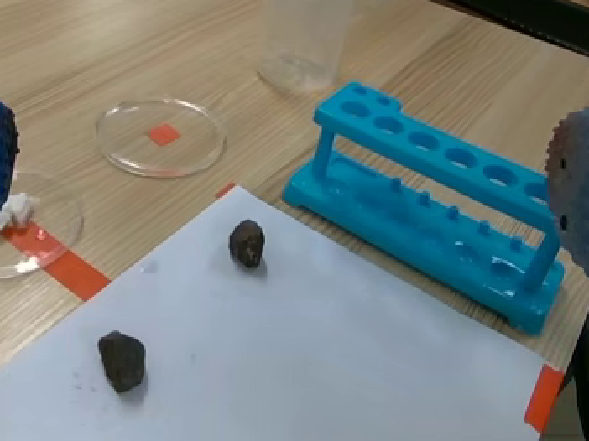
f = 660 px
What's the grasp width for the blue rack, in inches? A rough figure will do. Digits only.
3
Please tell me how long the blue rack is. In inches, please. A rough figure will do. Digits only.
6
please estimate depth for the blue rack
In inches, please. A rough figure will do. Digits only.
15
